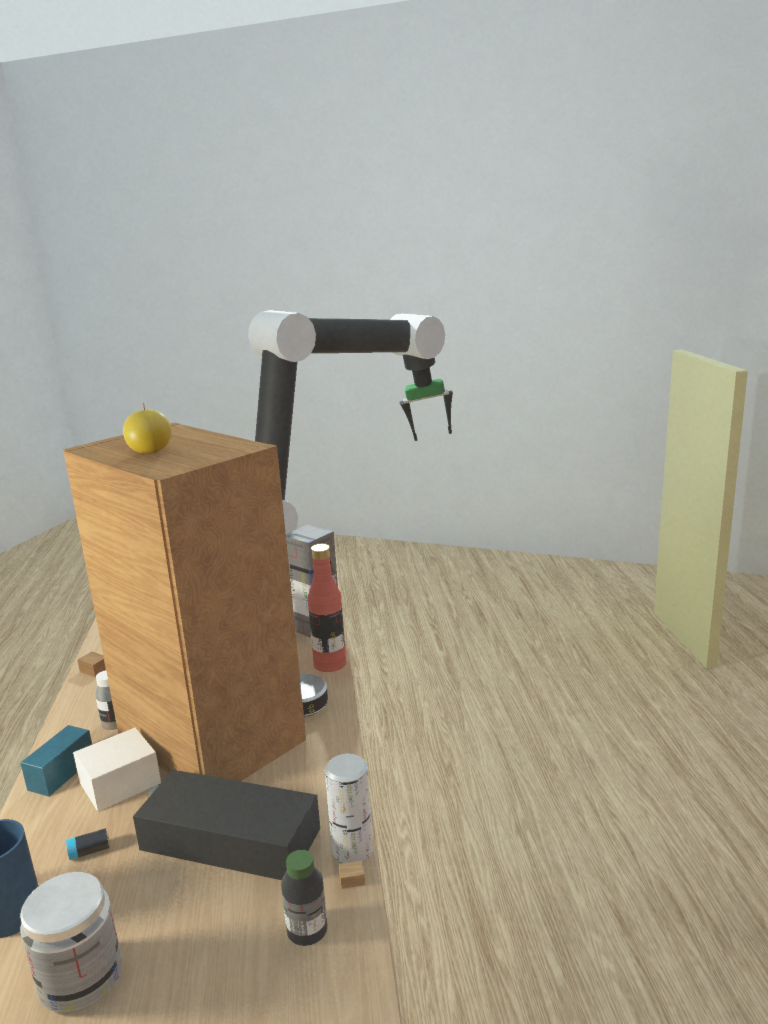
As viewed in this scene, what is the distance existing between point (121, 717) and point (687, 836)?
1666 mm

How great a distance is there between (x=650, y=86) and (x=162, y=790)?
328.1 centimetres

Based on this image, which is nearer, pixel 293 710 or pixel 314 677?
pixel 293 710

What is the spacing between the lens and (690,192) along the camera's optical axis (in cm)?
329.8

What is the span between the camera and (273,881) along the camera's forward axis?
39.20 inches

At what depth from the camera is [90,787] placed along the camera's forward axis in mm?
1130

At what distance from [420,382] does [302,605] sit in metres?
0.63

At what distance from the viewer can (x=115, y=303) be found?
4.47 meters

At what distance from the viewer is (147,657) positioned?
1.14m

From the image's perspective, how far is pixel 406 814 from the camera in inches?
92.52

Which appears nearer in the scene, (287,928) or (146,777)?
(287,928)

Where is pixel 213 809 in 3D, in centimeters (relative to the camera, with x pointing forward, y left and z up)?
(104.1, 22.1, -38.5)

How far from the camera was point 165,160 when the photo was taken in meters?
4.07

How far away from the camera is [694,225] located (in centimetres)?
333.3

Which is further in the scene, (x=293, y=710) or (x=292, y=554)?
(x=292, y=554)

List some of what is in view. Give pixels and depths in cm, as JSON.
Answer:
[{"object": "block", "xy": [351, 874], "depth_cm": 97.6}]

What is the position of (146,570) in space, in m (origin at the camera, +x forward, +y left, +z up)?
(1.062, 0.314, -0.077)

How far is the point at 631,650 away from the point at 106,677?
2.35m
